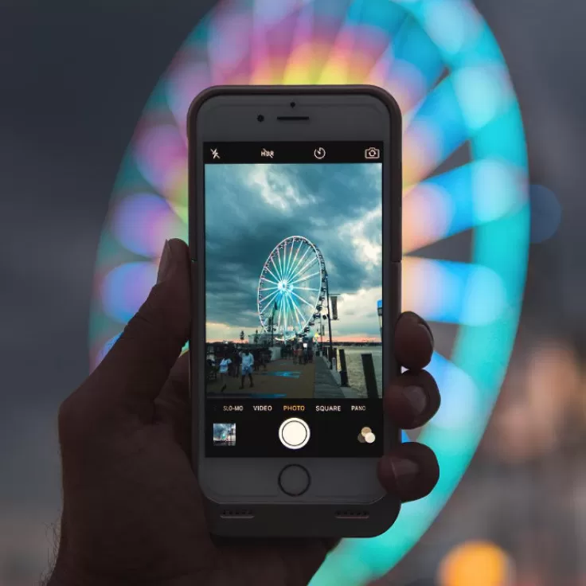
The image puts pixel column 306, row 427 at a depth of ten inches.
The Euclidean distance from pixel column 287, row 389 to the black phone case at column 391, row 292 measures two inches.
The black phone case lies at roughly ten inches from the camera.
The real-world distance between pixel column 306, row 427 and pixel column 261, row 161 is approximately four inches.
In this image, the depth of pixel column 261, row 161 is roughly ten inches.
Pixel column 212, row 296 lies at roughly ten inches from the camera.
